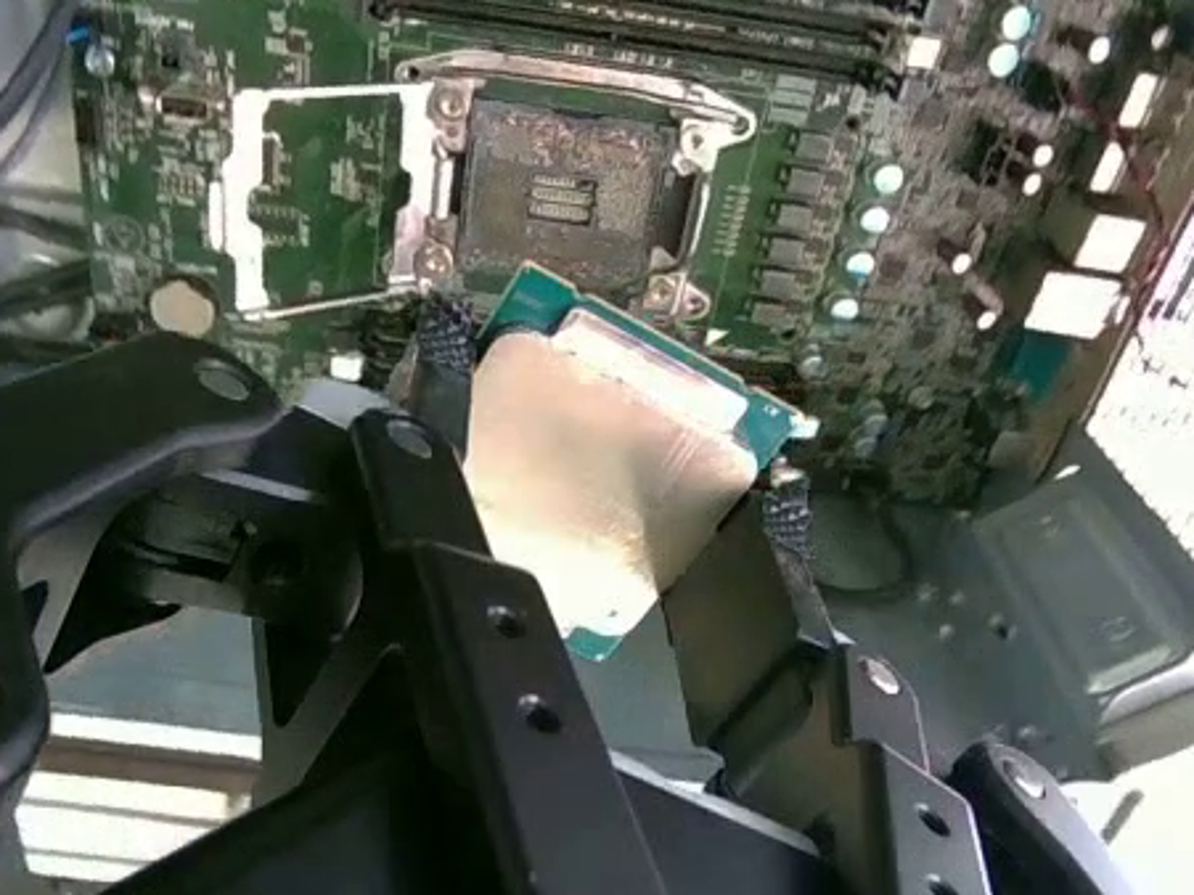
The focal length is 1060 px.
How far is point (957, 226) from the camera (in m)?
0.314
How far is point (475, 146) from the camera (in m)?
0.300
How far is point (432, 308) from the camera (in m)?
0.141
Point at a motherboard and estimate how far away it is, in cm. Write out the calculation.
Position in the image: (808, 128)
Edges: (88, 201), (1145, 201)
Size in pixels = 1145 − 88 = 1057 px
Real size ≈ 30.6 cm
Depth = focal length × real size ÷ size in pixels = 1060 × 30.6 ÷ 1057 = 30.7 cm
